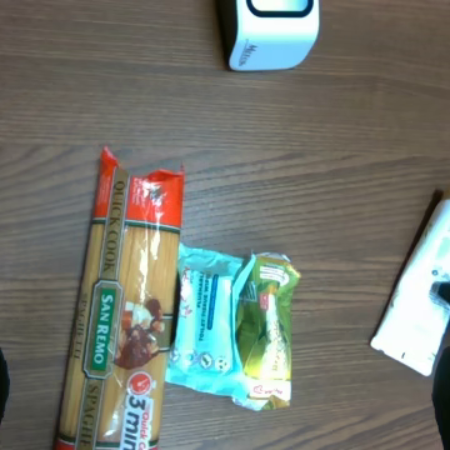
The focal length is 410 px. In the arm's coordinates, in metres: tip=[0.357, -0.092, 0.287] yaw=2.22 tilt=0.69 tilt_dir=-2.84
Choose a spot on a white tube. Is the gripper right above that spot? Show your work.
White tube: pixel (410, 331)
Going straight down, the gripper lands at: (128, 319)
Gap right in the picture ≈ 0.300 m
Gap up in the picture ≈ -0.015 m
Picture right, in the arm's axes = (cos(yaw), sin(yaw)) = (cos(2.22), sin(2.22)) = (-0.605, 0.797)
Picture up, in the arm's axes = (-sin(yaw), cos(yaw)) = (-0.797, -0.605)
Move = gap right × picture right + gap up × picture up = 0.300 × (-0.605, 0.797) + (-0.015) × (-0.797, -0.605) = (-0.170, 0.248) m
Target = tip + move = (0.357, -0.092) + (-0.170, 0.248) = (0.187, 0.156) m
Length of the move = √((-0.170)² + 0.248²) = 0.301 m
Lined up (within 0.02 m)? 0.301 ≥ 0.02, so no
